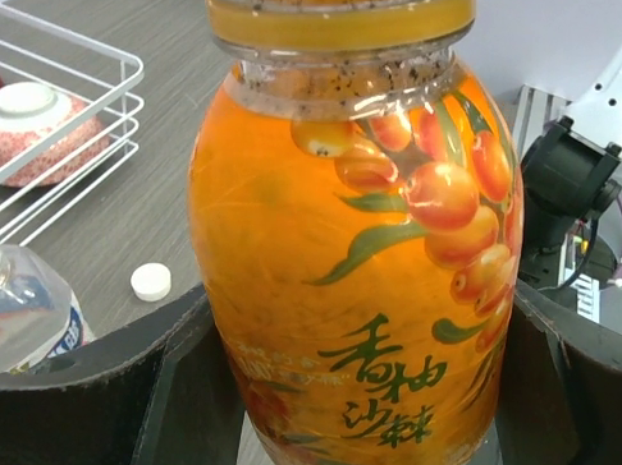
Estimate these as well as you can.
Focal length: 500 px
Operator: If you covered the half of the photo that doesn't show the small white cap near 152,277, which half would stay visible, right or left?
Robot: left
Operator: If the arm drove the camera straight at either of the small white cap near 152,277 or the orange bottle near 355,179 at the same speed, which would leave less time to stop before impact?
Robot: the orange bottle
Operator: If the box drawn around the small white cap near 152,277 is expanded until it covers the orange bottle near 355,179 too, which vertical edge of the box stays where it was, the right or left one?
Robot: left
Operator: If you crop this photo a little at a time from the bottom edge, which of the orange bottle near 355,179 or the small white cap near 152,277 gets cut off first?
Robot: the small white cap
Operator: After a quarter turn clockwise of the image, which of the small white cap near 152,277 or the orange bottle near 355,179 lies closer to the right edge?
Robot: the orange bottle
